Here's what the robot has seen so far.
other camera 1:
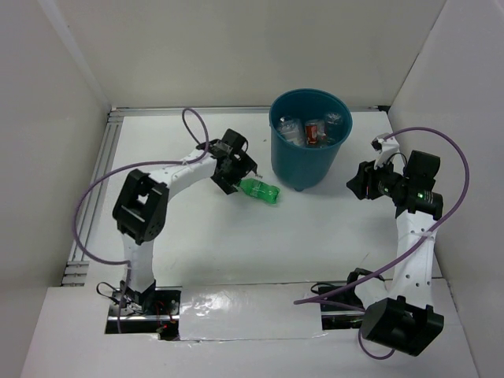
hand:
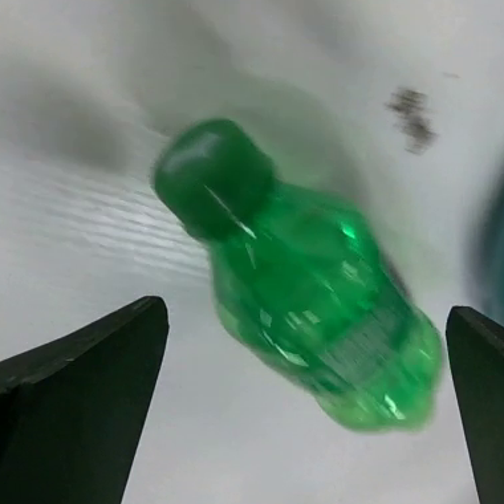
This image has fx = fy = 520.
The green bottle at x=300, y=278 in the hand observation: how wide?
0.055 meters

